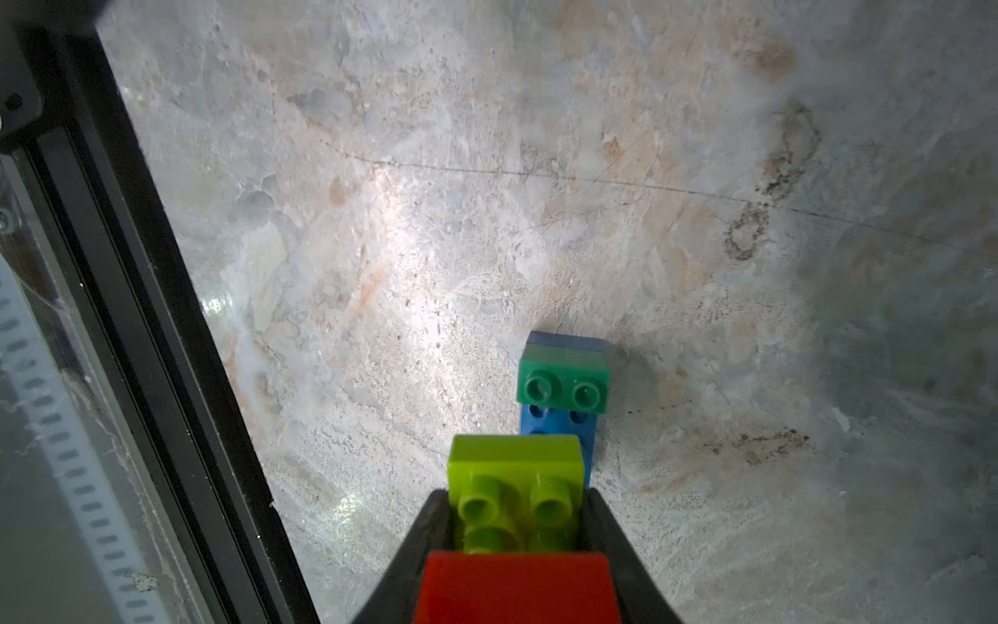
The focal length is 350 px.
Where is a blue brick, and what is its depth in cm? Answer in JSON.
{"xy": [546, 339], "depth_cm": 15.1}
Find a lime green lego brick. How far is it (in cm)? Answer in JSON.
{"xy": [514, 477], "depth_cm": 7.9}
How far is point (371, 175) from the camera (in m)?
0.155
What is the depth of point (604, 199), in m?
0.143
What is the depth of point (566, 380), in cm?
12.2
